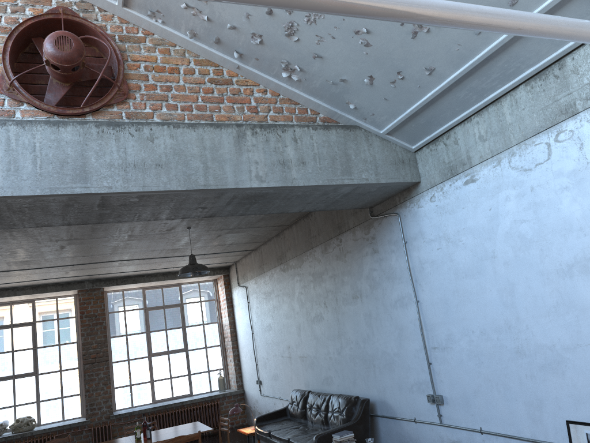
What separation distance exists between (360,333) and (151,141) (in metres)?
4.06

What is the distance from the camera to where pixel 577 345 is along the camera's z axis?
404 centimetres

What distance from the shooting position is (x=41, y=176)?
4.24m

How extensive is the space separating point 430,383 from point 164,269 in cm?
784

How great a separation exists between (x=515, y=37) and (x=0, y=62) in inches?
169

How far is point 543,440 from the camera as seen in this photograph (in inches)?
173

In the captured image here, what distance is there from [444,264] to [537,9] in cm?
266

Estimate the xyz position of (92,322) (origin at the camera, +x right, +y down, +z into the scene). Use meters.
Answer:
(-4.66, 2.32, 11.77)

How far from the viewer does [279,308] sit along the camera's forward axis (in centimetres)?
1004

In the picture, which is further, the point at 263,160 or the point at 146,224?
the point at 146,224

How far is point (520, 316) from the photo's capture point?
454cm

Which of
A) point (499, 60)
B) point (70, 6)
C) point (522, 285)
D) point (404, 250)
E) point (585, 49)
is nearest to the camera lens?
point (585, 49)

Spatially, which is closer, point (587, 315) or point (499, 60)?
point (587, 315)

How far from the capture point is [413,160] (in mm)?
5752

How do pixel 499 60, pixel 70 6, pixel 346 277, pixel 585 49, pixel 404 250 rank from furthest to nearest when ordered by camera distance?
pixel 346 277, pixel 404 250, pixel 70 6, pixel 499 60, pixel 585 49

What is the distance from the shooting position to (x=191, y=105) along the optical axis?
5026 millimetres

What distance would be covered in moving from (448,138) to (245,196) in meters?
2.18

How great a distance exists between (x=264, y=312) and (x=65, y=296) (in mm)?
5106

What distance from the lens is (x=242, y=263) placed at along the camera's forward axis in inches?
475

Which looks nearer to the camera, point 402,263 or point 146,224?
point 402,263

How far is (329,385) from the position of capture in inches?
321

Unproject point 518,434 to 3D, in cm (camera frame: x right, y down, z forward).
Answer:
(203, 193, 464)

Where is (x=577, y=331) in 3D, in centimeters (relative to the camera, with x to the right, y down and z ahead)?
(223, 87, 403)
